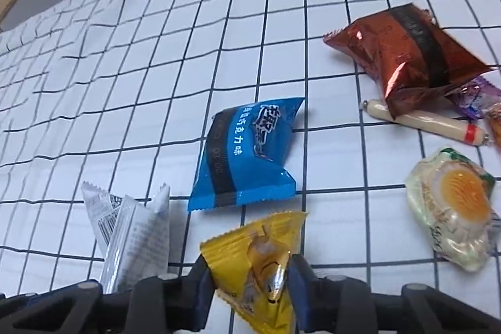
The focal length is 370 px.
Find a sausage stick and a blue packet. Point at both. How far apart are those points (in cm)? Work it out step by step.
Sausage stick: at (424, 123), depth ≈ 21.4 cm
Blue packet: at (248, 156), depth ≈ 20.3 cm
Difference in the image plane ≈ 11.3 cm
Depth difference = 21.4 - 20.3 = 1.1 cm
Straight-line distance = sqrt(difference in the image plane^2 + depth difference^2) = sqrt(11.3^2 + 1.1^2) = 11.4 cm
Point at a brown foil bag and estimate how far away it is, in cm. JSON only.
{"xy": [404, 52], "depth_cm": 19.1}
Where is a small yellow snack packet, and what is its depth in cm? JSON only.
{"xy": [260, 264], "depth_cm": 13.9}
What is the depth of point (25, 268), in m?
0.26
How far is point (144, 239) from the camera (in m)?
0.20
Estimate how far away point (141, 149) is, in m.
0.28
